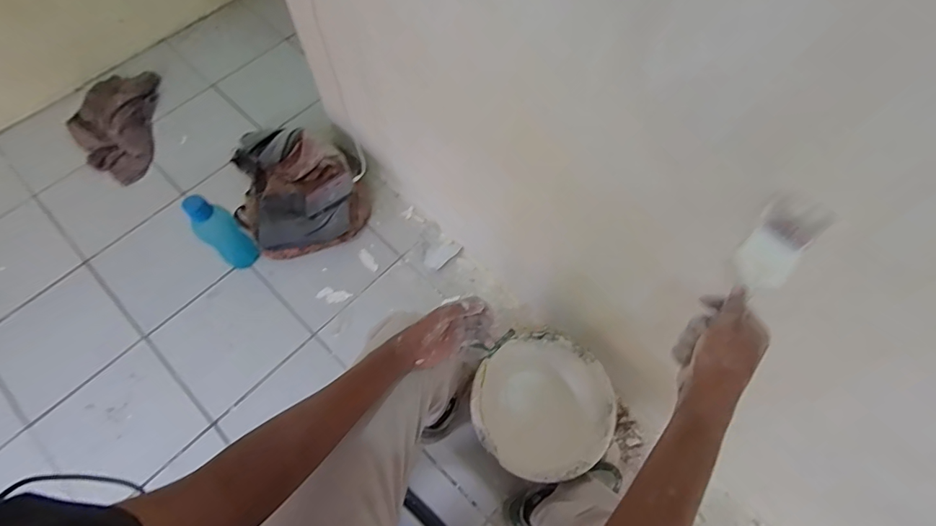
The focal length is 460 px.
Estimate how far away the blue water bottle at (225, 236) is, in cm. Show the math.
Edges: (183, 199), (254, 262)
Real size ≈ 24.5 cm
Size in pixels = √((254 − 183)² + (262 − 199)²) = 95 px
Depth = focal length × real size / size in pixels = 460 × 24.5 / 95 = 118.6 cm
